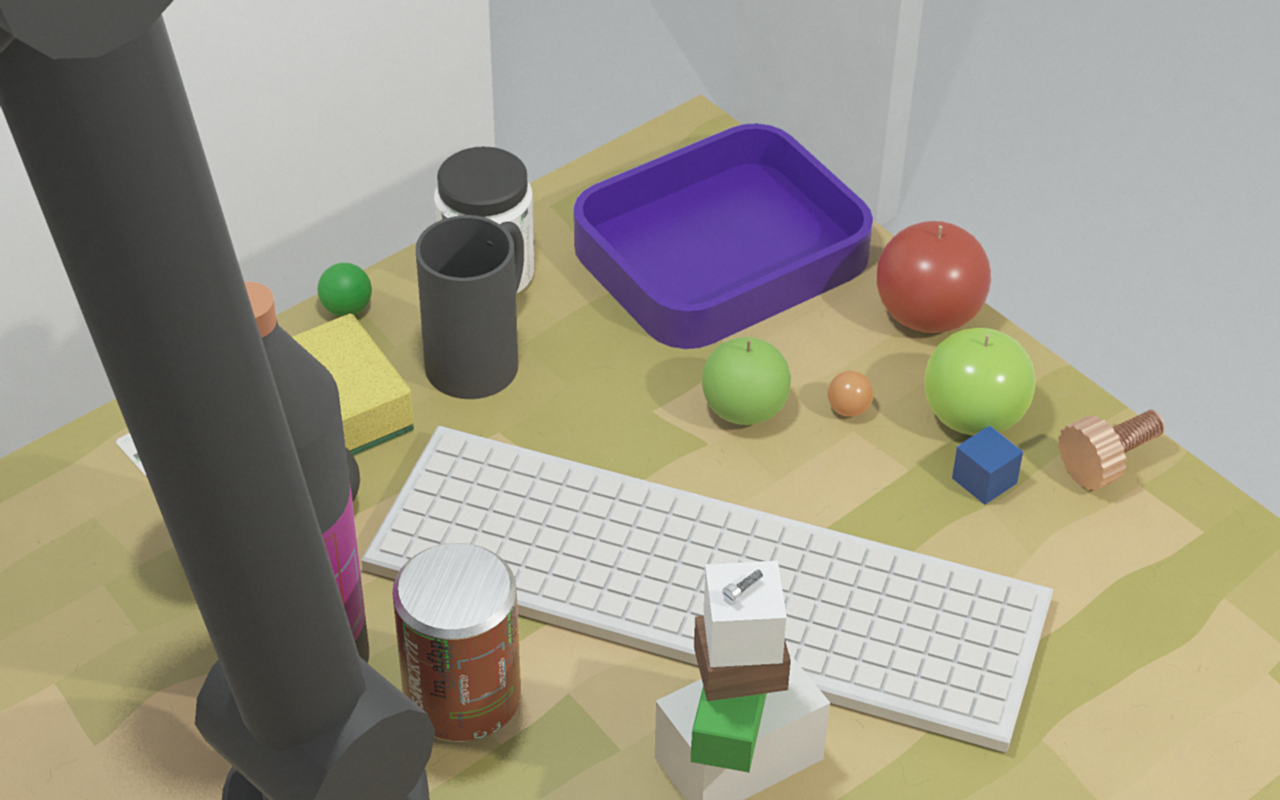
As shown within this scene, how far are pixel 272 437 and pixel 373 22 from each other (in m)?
1.01

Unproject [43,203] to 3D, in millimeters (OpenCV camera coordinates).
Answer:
(-245, -81, 936)

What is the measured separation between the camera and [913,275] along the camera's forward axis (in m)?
1.62

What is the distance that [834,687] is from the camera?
4.671 ft

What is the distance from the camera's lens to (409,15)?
203.4cm

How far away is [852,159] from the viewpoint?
10.033ft

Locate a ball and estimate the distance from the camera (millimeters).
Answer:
(850, 393), 1585 millimeters

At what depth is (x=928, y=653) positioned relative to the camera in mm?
1440

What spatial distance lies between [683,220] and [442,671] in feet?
1.70

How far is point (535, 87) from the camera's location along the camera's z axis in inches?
130.22

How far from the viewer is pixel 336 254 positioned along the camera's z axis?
2.15 m

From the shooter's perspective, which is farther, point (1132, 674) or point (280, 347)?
point (1132, 674)

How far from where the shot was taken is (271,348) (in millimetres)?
1243

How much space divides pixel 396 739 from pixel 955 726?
35.8cm

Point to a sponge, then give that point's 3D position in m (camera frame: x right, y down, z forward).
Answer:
[361, 383], at (-0.192, -0.011, 1.568)

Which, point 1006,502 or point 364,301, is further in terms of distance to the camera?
point 364,301

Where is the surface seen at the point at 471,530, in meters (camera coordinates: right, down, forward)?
(-0.112, 0.086, 1.507)

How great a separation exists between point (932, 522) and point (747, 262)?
282mm

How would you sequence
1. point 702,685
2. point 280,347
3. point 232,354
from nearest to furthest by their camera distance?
1. point 232,354
2. point 280,347
3. point 702,685
